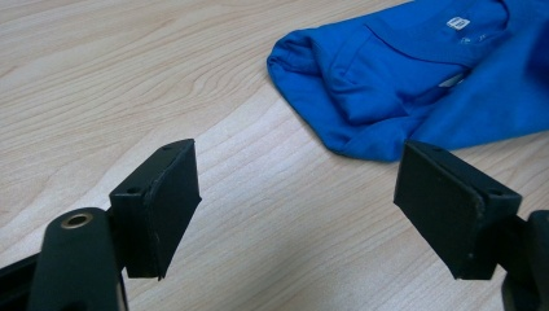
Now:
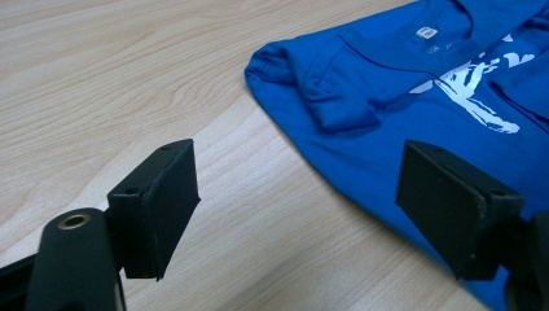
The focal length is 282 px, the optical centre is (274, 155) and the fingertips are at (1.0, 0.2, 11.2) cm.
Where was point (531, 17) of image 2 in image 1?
out of view
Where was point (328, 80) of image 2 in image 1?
[354, 71]
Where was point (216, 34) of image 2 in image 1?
[238, 22]
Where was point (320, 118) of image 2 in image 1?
[346, 110]
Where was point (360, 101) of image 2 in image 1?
[388, 93]
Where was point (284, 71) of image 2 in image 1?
[308, 61]
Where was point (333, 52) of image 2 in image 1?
[360, 42]
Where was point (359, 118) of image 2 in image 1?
[387, 111]
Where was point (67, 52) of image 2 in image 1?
[87, 39]
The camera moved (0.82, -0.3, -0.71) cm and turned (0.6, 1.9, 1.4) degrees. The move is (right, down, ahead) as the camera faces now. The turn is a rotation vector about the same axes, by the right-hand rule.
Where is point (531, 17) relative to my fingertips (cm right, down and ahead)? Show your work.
Same point in image 1: out of view, so can't triangulate
Depth ≈ 23.3 cm
Right of the camera ≈ 21.4 cm
Down from the camera ≈ -11.5 cm
From the fingertips = (right, down, depth) - fingertips = (21.4, -11.5, 23.3) - (1.0, 0.2, 11.2) = (20.4, -11.7, 12.1) cm
Between the fingers? no
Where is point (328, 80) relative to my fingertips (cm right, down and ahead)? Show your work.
Same point in image 1: (354, 71)
Lens distortion: small
Without the rotation = (354, 71) rotated by (-0.6, -1.9, -1.4) degrees = (342, 73)
Parallax in x = 342 - 328 = 14 px
Pixels from centre = 342 - 274 = 68 px
Depth = (focal length × move right - pixels from centre × move ahead) / parallax = (282 × 0.82 - 68 × (-0.71)) / 14 = (231.24 - (-48.28)) / 14 = 279.52 / 14 = 20.0 cm
Right of the camera = (x - centre x) × depth / focal length = (328 - 274) × 20.0 / 282 = 3.8 cm
Down from the camera = (y - centre y) × depth / focal length = (80 - 155) × 20.0 / 282 = -5.3 cm
From the fingertips = (right, down, depth) - fingertips = (3.8, -5.3, 20.0) - (1.0, 0.2, 11.2) = (2.8, -5.5, 8.8) cm
Between the fingers? no
